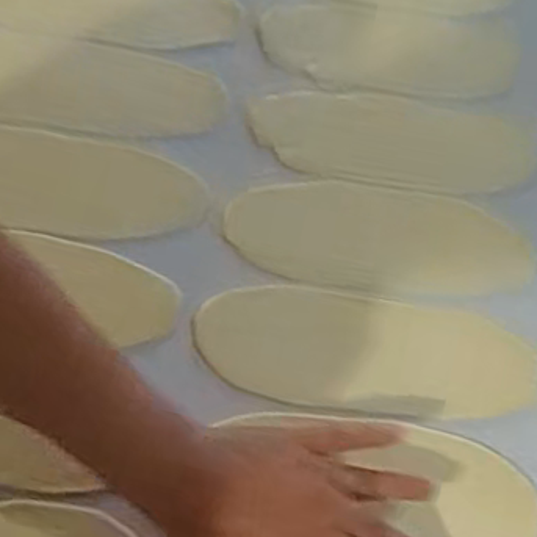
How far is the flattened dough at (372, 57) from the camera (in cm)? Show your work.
Edges: (258, 38), (516, 67)
Physical size ~ 22.1 cm
Size in the image = sqrt((516 - 258)**2 + (67 - 38)**2) = 260 px
Focal length ~ 890 px
Depth = focal length * physical size / size in the image = 890 * 22.1 / 260 = 75.7 cm
